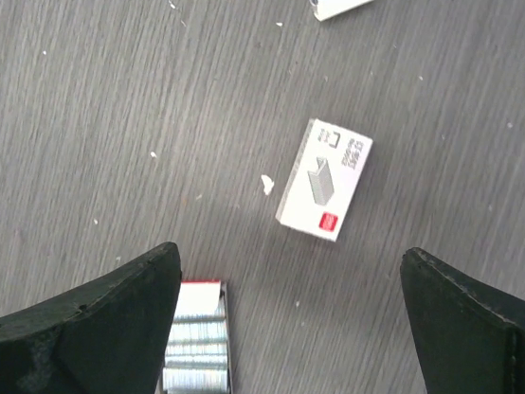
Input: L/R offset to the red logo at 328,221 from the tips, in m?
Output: Measured left/right from the fingertips, the red logo at 328,221 sits 0.019 meters right.
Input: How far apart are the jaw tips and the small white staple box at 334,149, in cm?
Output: Measured from the fingertips, the small white staple box at 334,149 is 7.1 centimeters away.
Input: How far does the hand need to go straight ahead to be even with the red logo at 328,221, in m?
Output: The along-axis distance from the fingertips to the red logo at 328,221 works out to 0.043 meters.
